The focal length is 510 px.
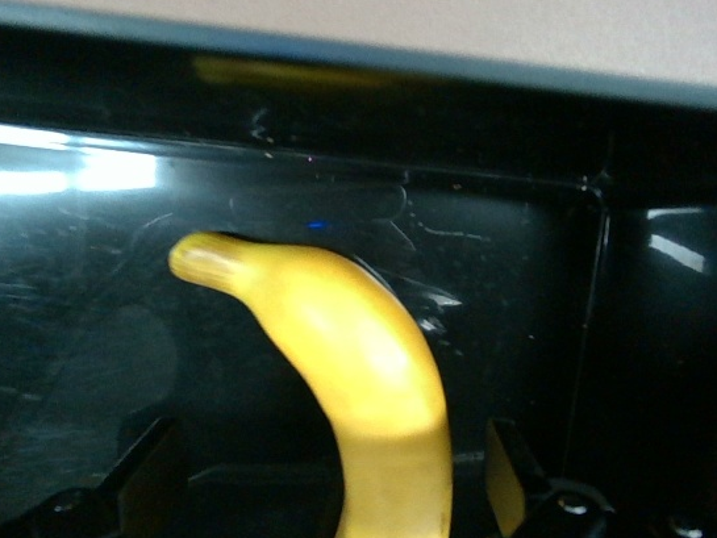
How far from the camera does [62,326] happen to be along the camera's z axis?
18.0 centimetres

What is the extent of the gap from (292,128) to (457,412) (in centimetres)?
11.7

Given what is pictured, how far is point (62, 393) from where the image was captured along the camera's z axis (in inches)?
7.20

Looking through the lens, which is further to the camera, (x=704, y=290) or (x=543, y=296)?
(x=543, y=296)

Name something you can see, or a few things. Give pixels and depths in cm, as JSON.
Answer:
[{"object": "yellow banana", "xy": [365, 390], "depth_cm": 14.4}]

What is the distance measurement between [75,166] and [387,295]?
0.374 ft

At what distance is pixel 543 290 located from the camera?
18.5 cm

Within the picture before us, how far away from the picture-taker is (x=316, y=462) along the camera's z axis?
0.624ft

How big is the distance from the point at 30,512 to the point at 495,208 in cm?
15.5

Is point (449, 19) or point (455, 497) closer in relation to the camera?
point (449, 19)

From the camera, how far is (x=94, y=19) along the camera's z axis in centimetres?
8.4

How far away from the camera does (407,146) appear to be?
161 millimetres

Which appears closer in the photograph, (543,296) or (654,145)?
(654,145)

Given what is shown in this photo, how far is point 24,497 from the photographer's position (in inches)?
7.35

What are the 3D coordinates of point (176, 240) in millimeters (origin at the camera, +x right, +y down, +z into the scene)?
(-63, -10, 177)

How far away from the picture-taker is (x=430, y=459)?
14.6 centimetres

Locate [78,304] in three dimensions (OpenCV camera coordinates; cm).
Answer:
(-9.8, 1.2, 17.9)
